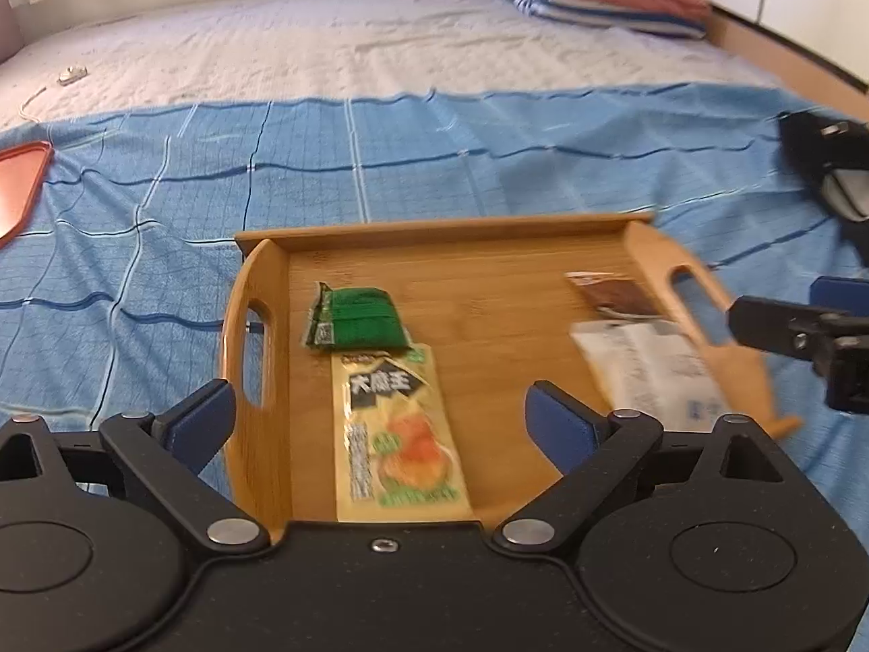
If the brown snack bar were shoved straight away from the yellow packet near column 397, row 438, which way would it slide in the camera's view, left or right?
right
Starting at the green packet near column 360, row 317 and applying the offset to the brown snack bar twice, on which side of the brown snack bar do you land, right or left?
right
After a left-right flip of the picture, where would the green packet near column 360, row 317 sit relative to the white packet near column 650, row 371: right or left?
right
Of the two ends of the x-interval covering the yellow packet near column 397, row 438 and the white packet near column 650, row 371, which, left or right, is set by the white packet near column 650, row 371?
right
